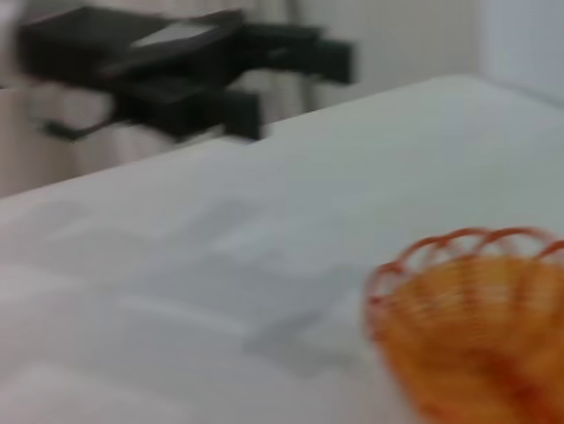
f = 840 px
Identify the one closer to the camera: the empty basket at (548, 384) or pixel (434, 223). empty basket at (548, 384)
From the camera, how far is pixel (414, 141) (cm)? 68.0
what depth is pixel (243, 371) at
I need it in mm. 430
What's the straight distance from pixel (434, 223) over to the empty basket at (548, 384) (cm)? 18.5
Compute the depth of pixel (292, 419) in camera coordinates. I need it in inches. 15.3
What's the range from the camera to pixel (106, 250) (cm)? 60.1
